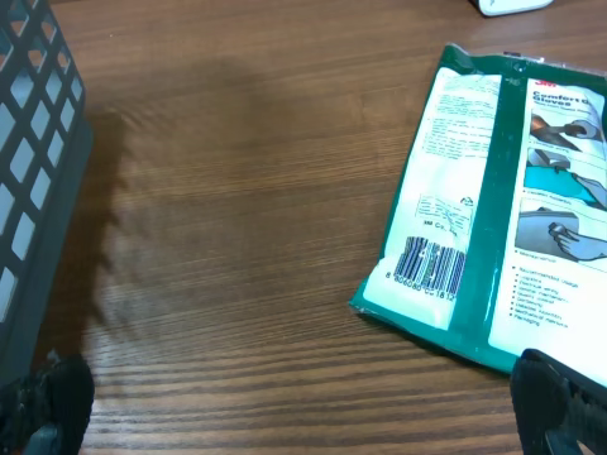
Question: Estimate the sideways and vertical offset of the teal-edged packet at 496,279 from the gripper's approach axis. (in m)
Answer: Move 0.107 meters right and 0.054 meters down.

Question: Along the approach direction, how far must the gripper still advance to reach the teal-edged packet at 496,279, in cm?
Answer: About 12.2 centimeters, forward only.

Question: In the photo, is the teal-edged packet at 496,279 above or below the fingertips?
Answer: The teal-edged packet at 496,279 appears above the fingertips in the photo.

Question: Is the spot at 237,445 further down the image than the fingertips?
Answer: Yes.

